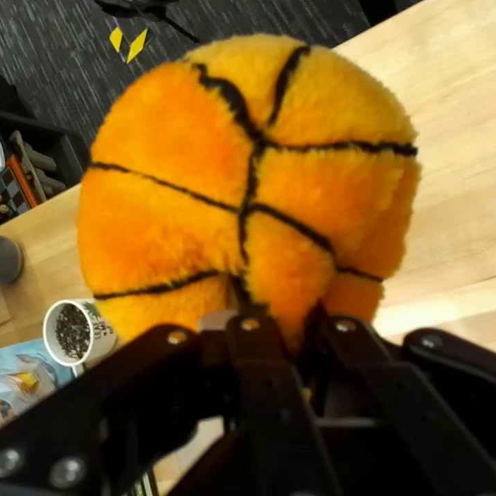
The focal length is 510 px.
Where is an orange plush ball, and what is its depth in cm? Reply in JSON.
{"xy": [250, 183], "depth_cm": 13.5}
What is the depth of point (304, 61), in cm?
13.6
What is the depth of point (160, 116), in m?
0.143
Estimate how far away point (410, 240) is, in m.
0.473
